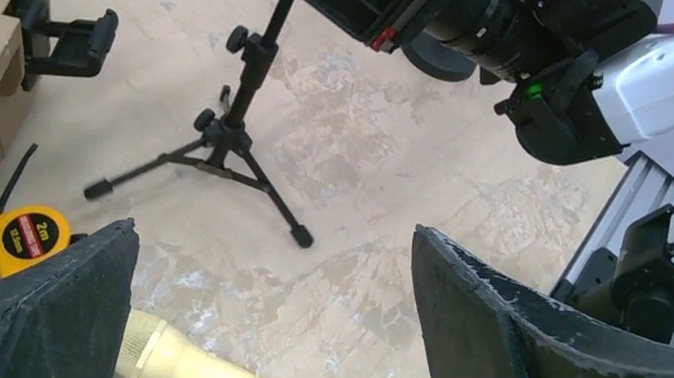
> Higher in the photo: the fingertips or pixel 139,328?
the fingertips
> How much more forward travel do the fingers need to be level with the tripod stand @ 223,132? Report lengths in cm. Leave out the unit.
22.6
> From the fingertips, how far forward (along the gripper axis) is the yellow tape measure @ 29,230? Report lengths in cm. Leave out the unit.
15.0
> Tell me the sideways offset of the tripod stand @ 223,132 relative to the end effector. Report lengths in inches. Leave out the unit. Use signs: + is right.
-2.3
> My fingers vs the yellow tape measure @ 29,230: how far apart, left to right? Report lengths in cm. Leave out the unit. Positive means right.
-20.4
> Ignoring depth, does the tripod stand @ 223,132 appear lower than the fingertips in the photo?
no
